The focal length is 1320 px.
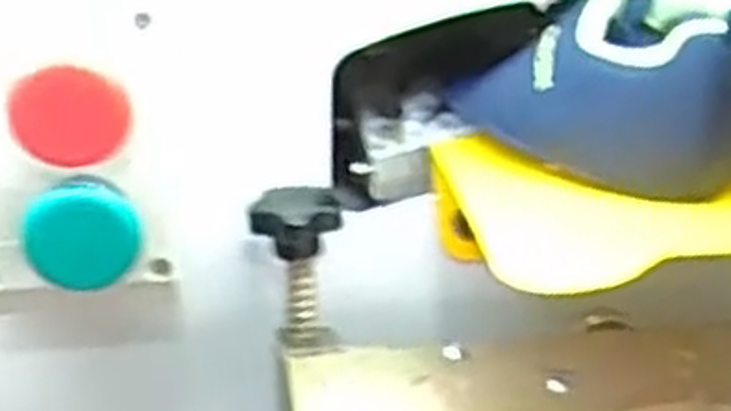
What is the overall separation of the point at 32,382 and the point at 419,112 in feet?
0.667

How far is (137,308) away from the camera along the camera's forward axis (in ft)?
1.873

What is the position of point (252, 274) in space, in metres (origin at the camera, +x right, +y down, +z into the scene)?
(-0.048, 0.030, 0.569)

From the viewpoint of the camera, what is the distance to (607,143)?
49.5cm

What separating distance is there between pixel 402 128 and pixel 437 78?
37 millimetres

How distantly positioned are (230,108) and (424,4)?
0.091m

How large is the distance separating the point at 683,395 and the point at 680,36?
0.139m

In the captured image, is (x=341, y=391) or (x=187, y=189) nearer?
(x=341, y=391)

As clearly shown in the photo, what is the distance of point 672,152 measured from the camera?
48.3 cm

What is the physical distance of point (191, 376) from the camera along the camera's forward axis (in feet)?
1.923

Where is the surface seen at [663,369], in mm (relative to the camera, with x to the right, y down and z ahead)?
(117, 65, 511)

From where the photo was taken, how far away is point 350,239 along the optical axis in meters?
0.581

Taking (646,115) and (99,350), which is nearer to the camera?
(646,115)

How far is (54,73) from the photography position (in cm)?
42.4

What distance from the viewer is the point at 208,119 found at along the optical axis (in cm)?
55.0

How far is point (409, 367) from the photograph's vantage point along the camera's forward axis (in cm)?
52.4

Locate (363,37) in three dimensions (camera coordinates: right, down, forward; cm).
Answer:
(0.0, -6.7, 53.1)

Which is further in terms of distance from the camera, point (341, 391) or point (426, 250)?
point (426, 250)

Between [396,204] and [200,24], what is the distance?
0.113 metres

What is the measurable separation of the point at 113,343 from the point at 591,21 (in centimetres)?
24.3

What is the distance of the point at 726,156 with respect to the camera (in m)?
0.495
